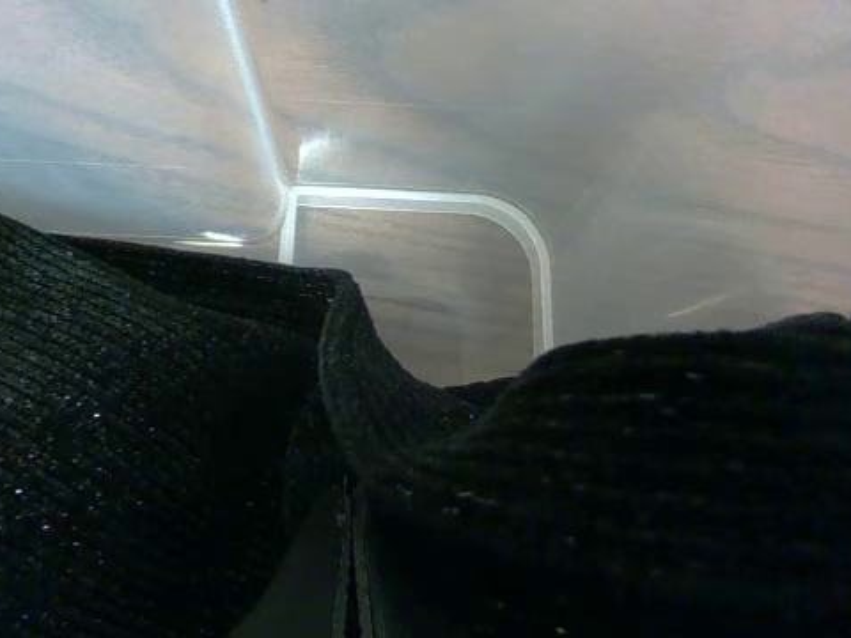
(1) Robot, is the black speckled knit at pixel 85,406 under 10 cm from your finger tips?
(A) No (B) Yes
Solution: (B) Yes
